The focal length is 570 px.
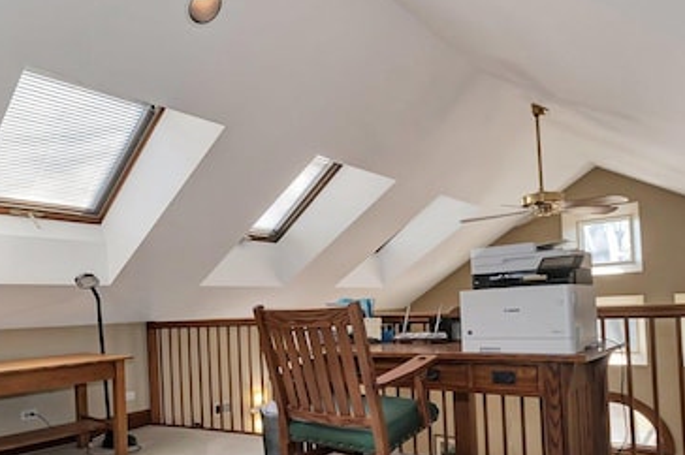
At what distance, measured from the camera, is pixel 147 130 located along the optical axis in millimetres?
3689

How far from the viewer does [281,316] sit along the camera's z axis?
2.41 m

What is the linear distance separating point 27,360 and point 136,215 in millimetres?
1441

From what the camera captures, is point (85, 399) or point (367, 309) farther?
point (85, 399)

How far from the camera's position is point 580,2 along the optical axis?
2.32 metres

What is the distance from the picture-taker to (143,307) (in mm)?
4632

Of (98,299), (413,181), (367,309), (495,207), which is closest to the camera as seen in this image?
(367,309)

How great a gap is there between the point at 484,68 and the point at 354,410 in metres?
3.08

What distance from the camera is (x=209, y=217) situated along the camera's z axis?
13.4ft

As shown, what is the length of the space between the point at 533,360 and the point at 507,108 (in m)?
3.37

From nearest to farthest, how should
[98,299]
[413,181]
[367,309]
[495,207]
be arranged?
[367,309] → [98,299] → [413,181] → [495,207]

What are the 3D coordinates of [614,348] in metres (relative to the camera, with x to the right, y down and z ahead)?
(1.33, 0.61, 2.97)

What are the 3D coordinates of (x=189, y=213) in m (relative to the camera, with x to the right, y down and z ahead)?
(-1.08, -0.09, 3.89)

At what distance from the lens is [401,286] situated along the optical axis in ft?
25.4

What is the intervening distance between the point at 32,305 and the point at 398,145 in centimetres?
310

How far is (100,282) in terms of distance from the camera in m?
4.01

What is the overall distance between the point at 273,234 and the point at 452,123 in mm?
1944

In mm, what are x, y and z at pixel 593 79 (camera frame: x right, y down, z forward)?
(1290, -758, 3238)

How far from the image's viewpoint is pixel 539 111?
489cm

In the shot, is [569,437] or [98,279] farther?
[98,279]

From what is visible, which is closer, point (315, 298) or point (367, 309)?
point (367, 309)

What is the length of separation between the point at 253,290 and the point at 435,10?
10.4 feet

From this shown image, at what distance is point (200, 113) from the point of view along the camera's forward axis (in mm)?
3305
